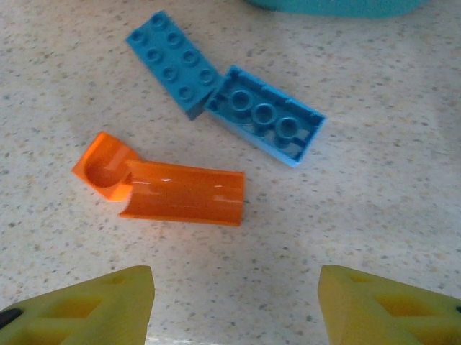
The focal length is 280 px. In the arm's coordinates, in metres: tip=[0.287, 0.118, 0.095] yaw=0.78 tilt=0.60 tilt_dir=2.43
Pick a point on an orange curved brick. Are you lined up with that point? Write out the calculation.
Orange curved brick: at (181, 192)
Where the gripper would land if lowered vertically: (242, 249)
Gap right in the image ~ -0.033 m
Gap up in the image ~ 0.034 m
Image right, in the arm's axes = (cos(yaw), sin(yaw)) = (cos(0.78), sin(0.78)) = (0.711, 0.703)
Image up, in the arm's axes = (-sin(yaw), cos(yaw)) = (-0.703, 0.711)
Move = gap right * image right + gap up * image up = -0.033 * (0.711, 0.703) + 0.034 * (-0.703, 0.711) = (-0.047, 0.001) m
Goal = tip + move = (0.287, 0.118) + (-0.047, 0.001) = (0.240, 0.119) m
Distance to move = sqrt((-0.047)**2 + 0.001**2) = 0.047 m
Lined up (within 0.02 m)? 0.047 >= 0.02, so no
